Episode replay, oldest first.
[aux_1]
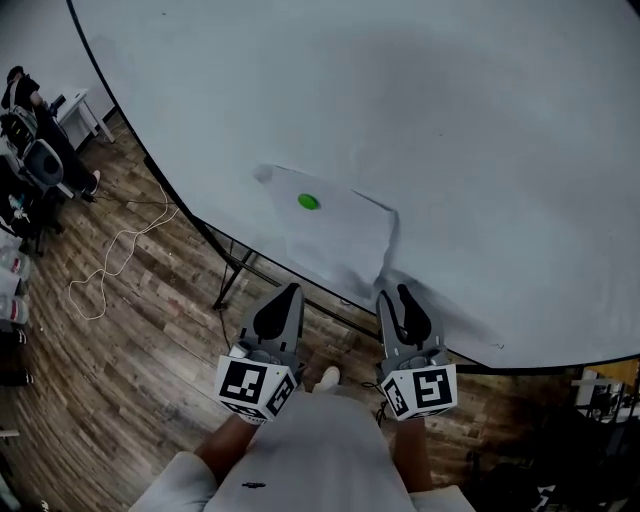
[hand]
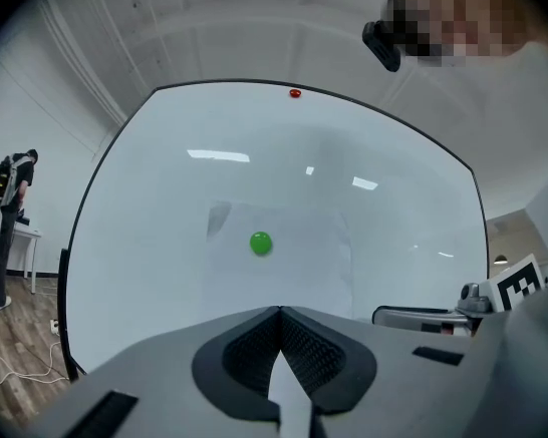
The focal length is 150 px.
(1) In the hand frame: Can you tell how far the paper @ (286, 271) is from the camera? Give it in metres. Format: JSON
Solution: {"value_m": 0.204}
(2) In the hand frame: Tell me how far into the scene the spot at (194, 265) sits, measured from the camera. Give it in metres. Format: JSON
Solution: {"value_m": 0.207}
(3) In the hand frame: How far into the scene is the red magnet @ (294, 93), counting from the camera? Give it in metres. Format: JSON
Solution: {"value_m": 0.312}
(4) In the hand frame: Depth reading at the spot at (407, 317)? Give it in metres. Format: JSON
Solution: {"value_m": 0.096}
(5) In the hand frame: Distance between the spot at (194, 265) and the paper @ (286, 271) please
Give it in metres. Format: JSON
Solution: {"value_m": 0.137}
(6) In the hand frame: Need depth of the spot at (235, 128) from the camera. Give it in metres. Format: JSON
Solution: {"value_m": 0.284}
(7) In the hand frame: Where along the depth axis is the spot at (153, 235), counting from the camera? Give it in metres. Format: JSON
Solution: {"value_m": 0.221}
